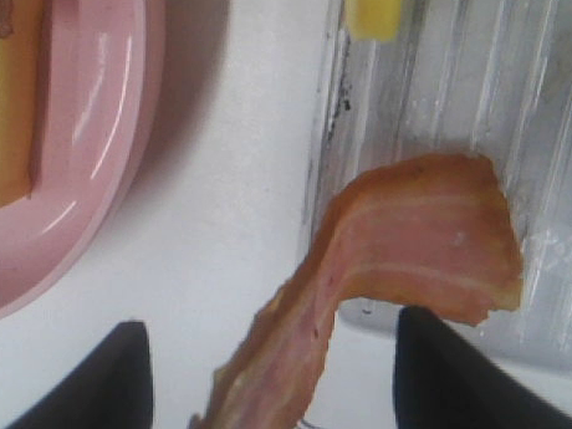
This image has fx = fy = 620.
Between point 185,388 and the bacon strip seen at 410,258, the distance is 9.9 cm.
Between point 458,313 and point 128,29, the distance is 12.5 cm.
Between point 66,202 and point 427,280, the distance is 11.7 cm.
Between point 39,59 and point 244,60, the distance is 6.3 cm.
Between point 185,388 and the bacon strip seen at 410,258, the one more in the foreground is the bacon strip seen at 410,258.
